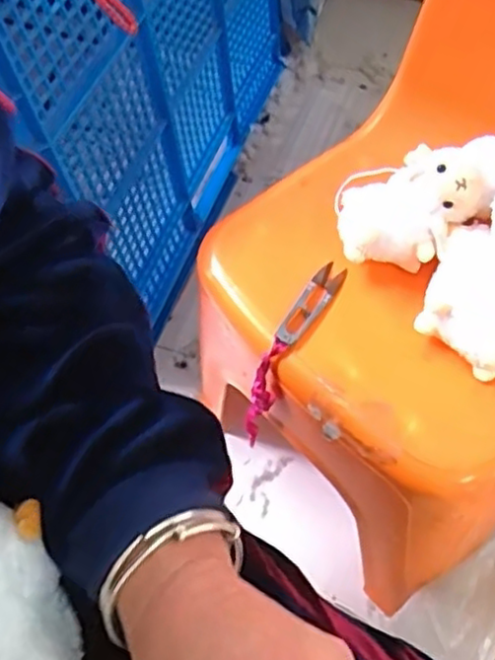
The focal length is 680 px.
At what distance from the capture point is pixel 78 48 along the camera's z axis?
1.977 feet

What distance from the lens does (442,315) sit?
0.513 metres

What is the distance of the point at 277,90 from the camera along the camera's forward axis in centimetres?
107.7

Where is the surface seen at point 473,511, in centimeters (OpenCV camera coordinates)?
(17.2, 13.7, 50.7)

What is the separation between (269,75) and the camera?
3.487 ft

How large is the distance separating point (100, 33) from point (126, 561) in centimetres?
49.1

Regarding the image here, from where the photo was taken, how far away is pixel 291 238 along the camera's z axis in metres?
0.597

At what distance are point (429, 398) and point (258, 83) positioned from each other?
693 millimetres

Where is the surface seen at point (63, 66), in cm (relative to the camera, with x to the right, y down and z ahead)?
(-15.7, -22.7, 59.5)

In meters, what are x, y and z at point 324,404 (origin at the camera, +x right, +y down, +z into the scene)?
(0.060, 0.056, 0.517)

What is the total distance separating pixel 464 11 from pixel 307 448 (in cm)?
46.2

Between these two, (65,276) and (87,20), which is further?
(87,20)

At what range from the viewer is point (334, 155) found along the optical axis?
626 mm

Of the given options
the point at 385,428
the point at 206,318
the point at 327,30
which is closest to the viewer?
the point at 385,428

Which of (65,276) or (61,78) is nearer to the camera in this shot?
(65,276)

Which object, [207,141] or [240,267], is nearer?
[240,267]

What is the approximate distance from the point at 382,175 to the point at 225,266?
0.157 metres

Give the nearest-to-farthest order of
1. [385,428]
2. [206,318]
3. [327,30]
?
[385,428] → [206,318] → [327,30]

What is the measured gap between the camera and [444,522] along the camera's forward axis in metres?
0.521

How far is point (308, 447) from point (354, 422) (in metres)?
0.087

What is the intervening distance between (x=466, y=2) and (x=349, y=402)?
43.1 centimetres

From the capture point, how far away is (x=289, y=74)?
1083mm

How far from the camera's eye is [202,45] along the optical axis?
33.01 inches
